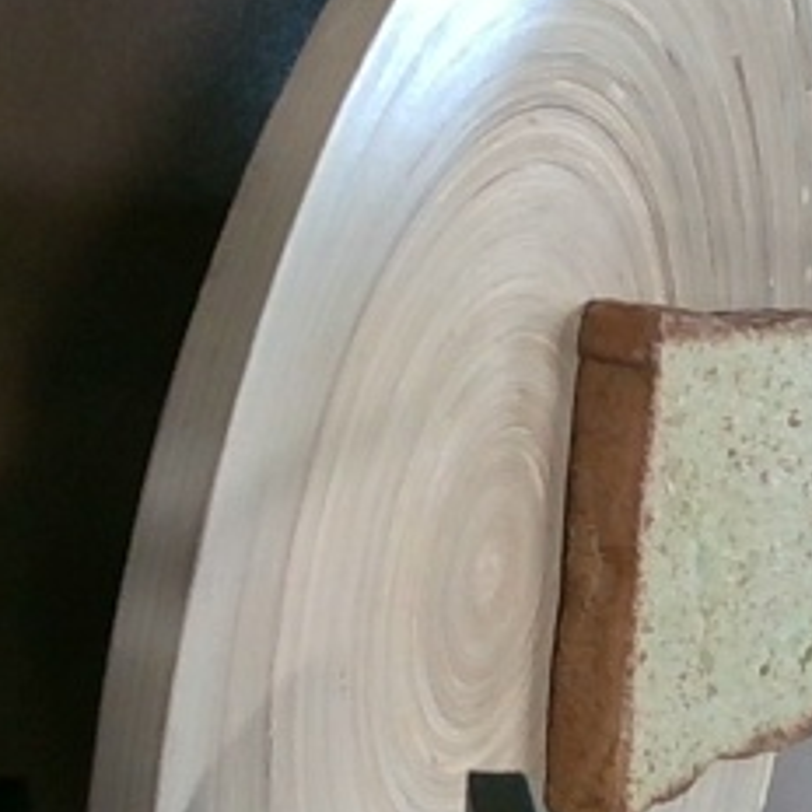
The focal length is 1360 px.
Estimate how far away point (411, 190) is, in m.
0.204
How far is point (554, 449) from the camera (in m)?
0.287
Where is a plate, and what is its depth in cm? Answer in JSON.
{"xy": [397, 631], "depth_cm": 23.4}
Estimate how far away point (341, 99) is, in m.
0.146
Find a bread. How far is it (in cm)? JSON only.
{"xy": [747, 554], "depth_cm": 31.7}
